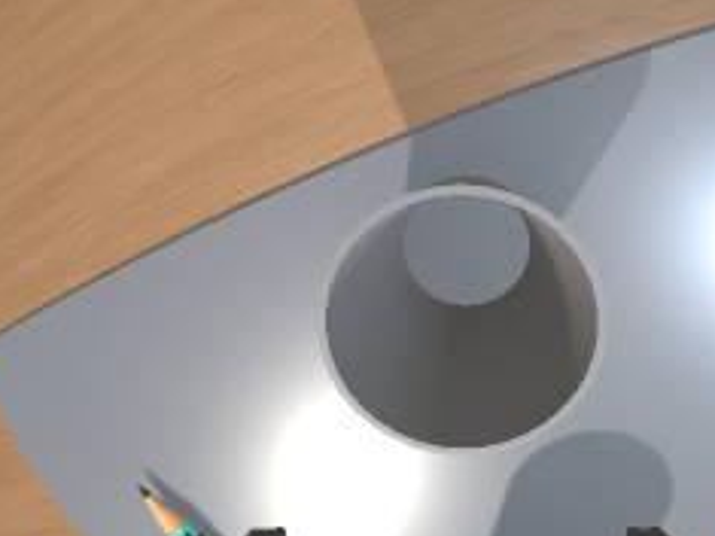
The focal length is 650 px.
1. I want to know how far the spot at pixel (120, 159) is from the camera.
The camera is 108.8 centimetres from the spot at pixel (120, 159).
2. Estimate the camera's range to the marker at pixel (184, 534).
35.6 centimetres or so.
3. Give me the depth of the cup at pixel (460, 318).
Estimated at 28.5 centimetres.
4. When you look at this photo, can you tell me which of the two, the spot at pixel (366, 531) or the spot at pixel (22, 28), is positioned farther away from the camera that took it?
The more distant is the spot at pixel (22, 28).
